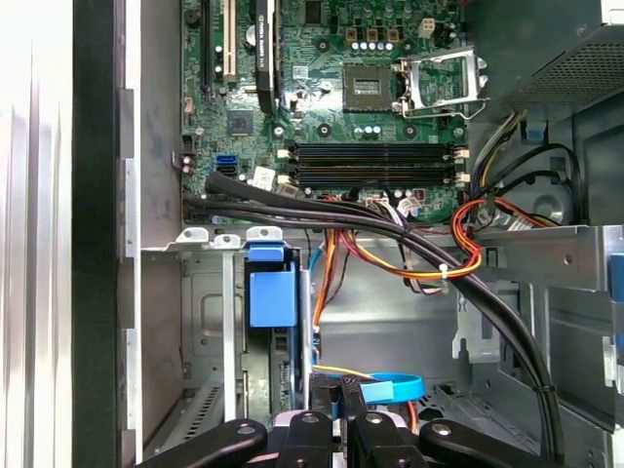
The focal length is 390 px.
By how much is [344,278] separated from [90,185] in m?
0.227

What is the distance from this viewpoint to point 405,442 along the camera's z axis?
0.106 meters

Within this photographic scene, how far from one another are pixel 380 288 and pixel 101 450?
244mm

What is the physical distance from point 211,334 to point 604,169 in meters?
0.361

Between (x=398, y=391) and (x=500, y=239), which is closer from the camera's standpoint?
(x=398, y=391)

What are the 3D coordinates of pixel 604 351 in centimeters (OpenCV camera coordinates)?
(14.2, 5.5, 18.5)

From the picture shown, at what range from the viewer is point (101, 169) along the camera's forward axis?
0.166 m

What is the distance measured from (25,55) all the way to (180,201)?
190 millimetres

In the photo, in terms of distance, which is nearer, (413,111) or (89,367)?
(89,367)

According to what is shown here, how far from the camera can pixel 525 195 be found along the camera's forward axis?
1.148 feet

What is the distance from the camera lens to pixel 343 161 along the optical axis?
325 mm

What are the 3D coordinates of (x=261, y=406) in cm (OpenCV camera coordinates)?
(-2.5, 8.2, 18.7)

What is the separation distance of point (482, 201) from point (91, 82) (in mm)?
267

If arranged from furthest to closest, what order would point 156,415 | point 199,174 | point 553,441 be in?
point 199,174
point 156,415
point 553,441

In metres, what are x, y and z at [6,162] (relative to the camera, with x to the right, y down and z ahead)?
(-0.265, -0.066, 0.330)

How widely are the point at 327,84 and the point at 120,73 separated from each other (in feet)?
0.645

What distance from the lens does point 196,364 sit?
331 mm

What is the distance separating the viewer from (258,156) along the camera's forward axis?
32.6 cm

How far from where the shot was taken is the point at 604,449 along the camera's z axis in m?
0.193

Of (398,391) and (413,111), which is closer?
(398,391)

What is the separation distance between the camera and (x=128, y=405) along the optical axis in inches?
6.68

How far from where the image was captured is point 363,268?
34.7 centimetres

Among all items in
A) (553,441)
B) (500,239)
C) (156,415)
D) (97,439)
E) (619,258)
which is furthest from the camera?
(500,239)
